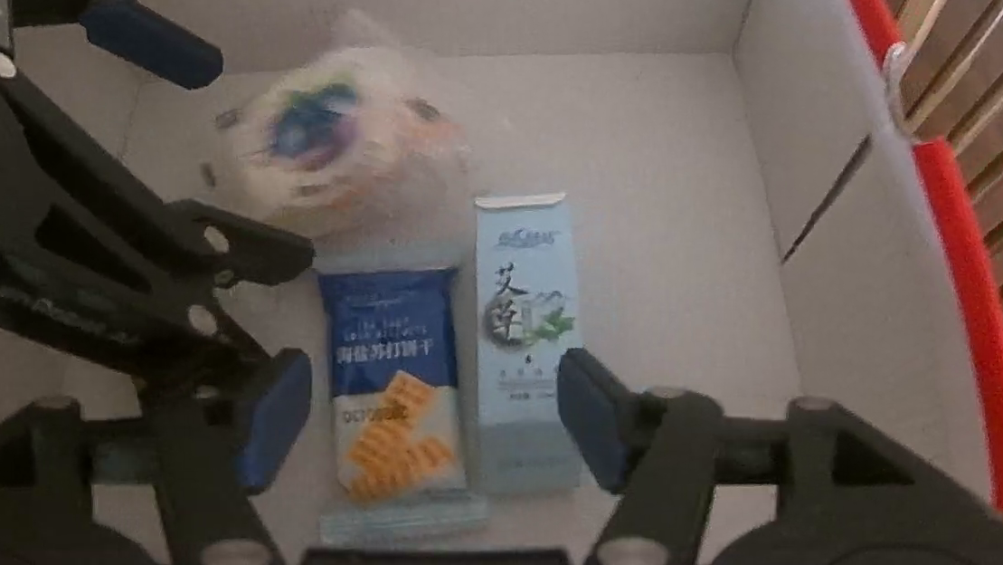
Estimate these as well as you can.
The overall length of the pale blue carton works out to 9.2 cm.
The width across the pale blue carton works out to 2.9 cm.
